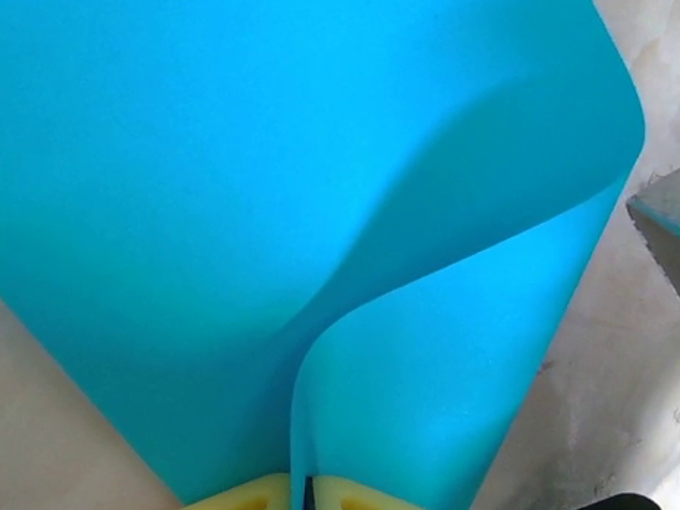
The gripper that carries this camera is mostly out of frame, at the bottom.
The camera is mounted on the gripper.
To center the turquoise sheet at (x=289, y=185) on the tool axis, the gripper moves 0.2 centimeters left and 5.0 centimeters up.
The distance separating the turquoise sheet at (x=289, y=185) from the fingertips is 5.1 centimeters.
